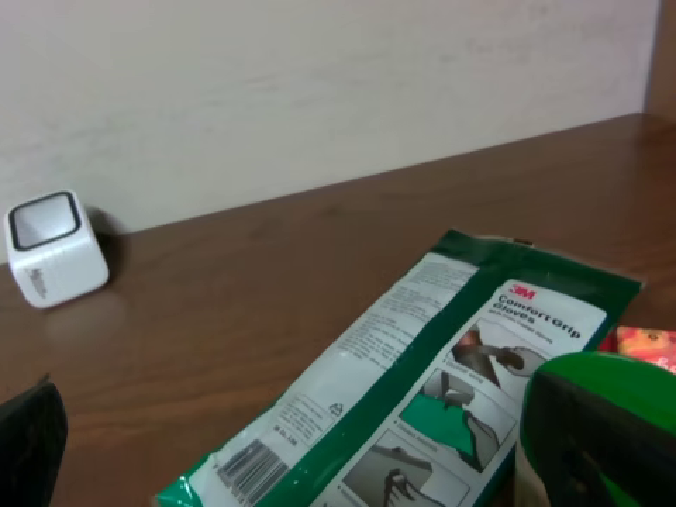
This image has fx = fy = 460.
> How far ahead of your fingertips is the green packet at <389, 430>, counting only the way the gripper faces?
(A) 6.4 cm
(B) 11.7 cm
B
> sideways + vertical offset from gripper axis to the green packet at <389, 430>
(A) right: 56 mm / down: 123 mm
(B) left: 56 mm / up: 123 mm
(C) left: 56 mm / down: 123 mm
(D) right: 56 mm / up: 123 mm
A
